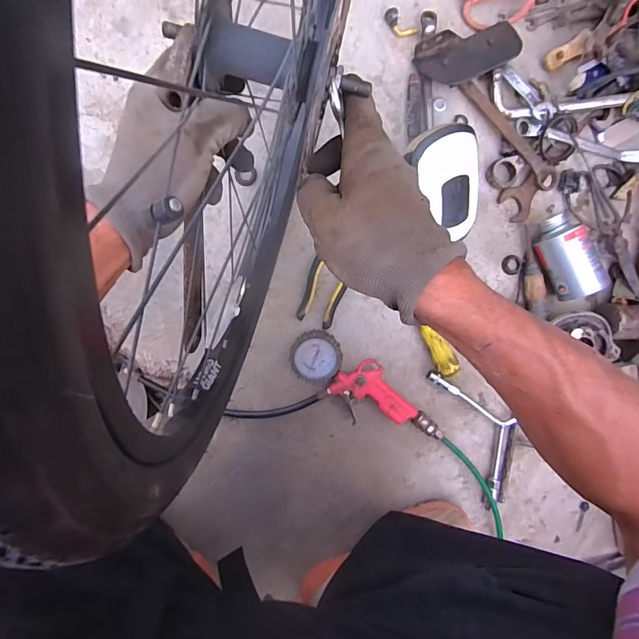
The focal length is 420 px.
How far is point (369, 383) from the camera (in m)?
0.58
